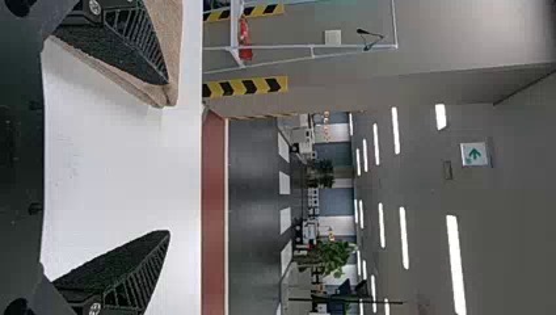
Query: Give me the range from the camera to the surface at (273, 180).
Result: 597.6 cm.
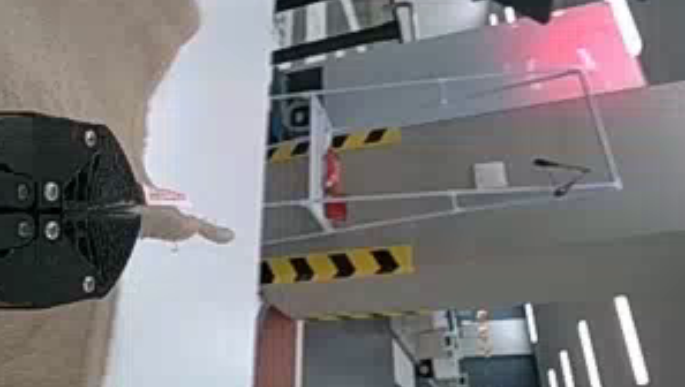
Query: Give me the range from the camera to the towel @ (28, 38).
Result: 24.5 cm.
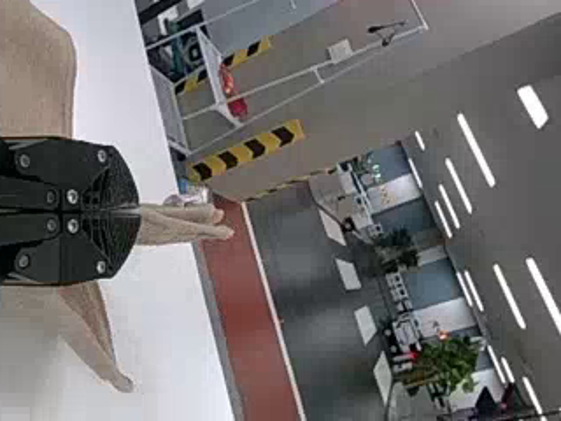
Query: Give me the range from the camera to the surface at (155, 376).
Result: 39.2 cm.
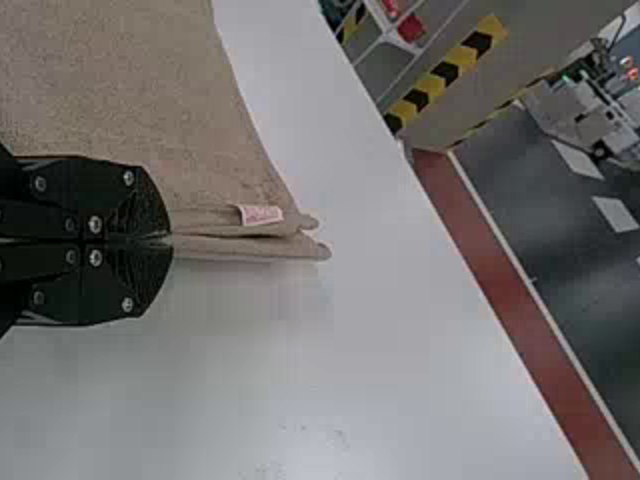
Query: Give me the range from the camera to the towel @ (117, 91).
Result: 27.0 cm.
